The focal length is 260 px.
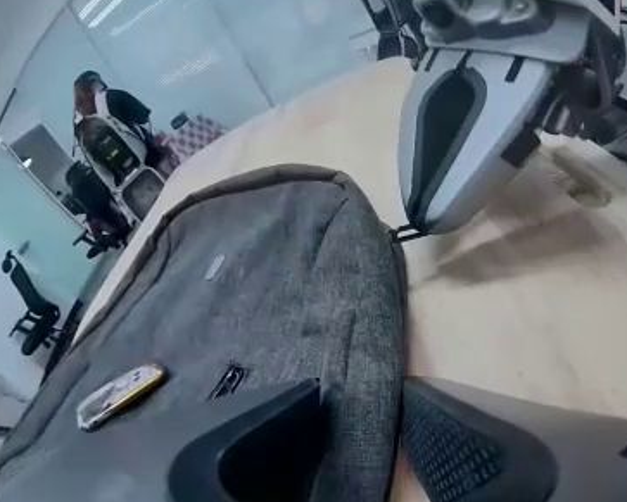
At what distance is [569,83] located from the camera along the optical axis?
0.262 feet

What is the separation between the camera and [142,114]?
1504 millimetres

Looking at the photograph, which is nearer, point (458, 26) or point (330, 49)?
point (458, 26)

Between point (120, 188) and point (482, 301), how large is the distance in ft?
6.352

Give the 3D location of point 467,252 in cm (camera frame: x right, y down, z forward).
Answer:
(10.1, 0.1, 15.4)

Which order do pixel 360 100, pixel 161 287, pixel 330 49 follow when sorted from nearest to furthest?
pixel 161 287 < pixel 360 100 < pixel 330 49

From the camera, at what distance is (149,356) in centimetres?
16.4

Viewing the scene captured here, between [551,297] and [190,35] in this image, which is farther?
[190,35]

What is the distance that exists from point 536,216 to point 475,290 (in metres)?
0.076

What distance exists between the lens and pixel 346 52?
1.713m

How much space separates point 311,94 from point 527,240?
69.4 centimetres

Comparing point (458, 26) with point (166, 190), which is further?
point (166, 190)

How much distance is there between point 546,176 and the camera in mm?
156

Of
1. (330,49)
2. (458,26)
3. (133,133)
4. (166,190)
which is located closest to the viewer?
(458,26)

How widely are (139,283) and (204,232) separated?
0.086 meters

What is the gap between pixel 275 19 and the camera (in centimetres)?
154.6

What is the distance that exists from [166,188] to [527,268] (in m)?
0.817

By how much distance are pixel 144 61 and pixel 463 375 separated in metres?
2.655

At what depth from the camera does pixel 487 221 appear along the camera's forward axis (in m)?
0.160

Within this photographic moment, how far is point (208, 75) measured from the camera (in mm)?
1826

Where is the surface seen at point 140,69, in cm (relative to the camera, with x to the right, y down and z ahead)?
(-144.7, -144.8, 172.2)

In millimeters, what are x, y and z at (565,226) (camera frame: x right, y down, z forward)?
(165, -17, 125)

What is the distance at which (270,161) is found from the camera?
43.0cm
